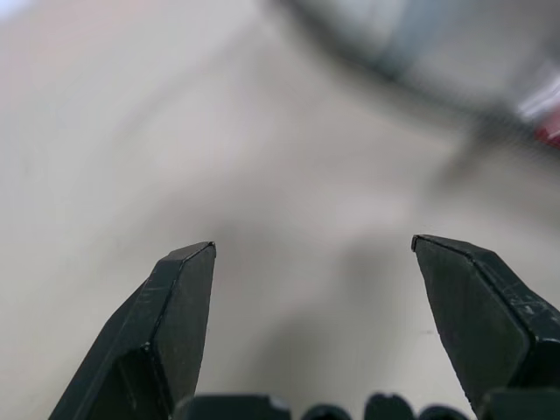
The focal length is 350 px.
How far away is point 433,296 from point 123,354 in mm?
77

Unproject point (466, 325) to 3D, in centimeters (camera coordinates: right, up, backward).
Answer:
(4.2, -2.6, -7.7)

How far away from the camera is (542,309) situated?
6.3cm

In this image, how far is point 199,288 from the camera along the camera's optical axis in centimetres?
8.6

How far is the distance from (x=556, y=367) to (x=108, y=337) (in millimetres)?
78

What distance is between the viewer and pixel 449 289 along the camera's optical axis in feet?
0.279

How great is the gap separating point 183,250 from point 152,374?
0.114 feet

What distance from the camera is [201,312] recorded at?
8.7 centimetres

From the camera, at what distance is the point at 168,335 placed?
2.56 inches

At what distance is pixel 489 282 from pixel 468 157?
98mm

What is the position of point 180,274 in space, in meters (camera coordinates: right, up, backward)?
(-0.021, -0.014, -0.074)

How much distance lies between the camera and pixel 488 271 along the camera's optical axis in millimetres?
72

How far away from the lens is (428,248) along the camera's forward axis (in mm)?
97

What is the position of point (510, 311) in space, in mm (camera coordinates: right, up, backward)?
(43, -19, -64)

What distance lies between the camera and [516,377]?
6.2 cm

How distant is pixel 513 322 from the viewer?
0.063 meters

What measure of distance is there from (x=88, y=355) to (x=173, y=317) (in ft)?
0.051
